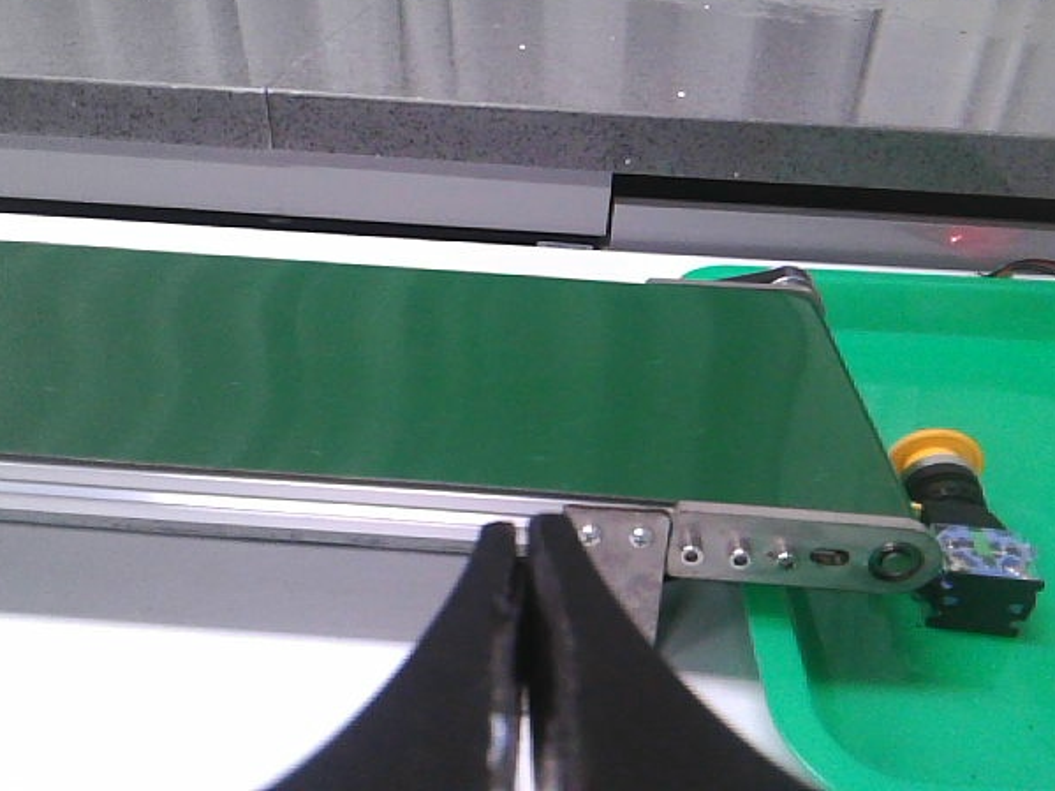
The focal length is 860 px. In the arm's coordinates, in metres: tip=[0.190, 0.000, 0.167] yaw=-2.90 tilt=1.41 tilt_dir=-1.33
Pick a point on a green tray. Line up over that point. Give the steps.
Green tray: pixel (990, 384)
Going straight down, the gripper lands: below the picture
Error right in the picture ≈ 0.234 m
Error up in the picture ≈ 0.302 m
Picture right, in the arm's axes = (cos(yaw), sin(yaw)) = (cos(-2.90), sin(-2.90)) = (-0.971, -0.239)
Picture up, in the arm's axes = (-sin(yaw), cos(yaw)) = (0.239, -0.971)
Move = error right * picture right + error up * picture up = 0.234 * (-0.971, -0.239) + 0.302 * (0.239, -0.971) = (-0.155, -0.349) m
Goal = tip + move = (0.190, 0.000) + (-0.155, -0.349) = (0.035, -0.349) m
Length of the move = sqrt((-0.155)^2 + (-0.349)^2) = 0.382 m
Already lined up (within 0.02 m)? 0.382 >= 0.02, so no
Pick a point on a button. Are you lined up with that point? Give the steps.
Button: pixel (964, 520)
Going straight down, the gripper lands: below the picture
Error right in the picture ≈ 0.153 m
Error up in the picture ≈ 0.161 m
Picture right, in the arm's axes = (cos(yaw), sin(yaw)) = (cos(-2.90), sin(-2.90)) = (-0.971, -0.239)
Picture up, in the arm's axes = (-sin(yaw), cos(yaw)) = (0.239, -0.971)
Move = error right * picture right + error up * picture up = 0.153 * (-0.971, -0.239) + 0.161 * (0.239, -0.971) = (-0.110, -0.193) m
Goal = tip + move = (0.190, 0.000) + (-0.110, -0.193) = (0.080, -0.193) m
Length of the move = sqrt((-0.110)^2 + (-0.193)^2) = 0.222 m
Lined up (within 0.02 m)? 0.222 >= 0.02, so no
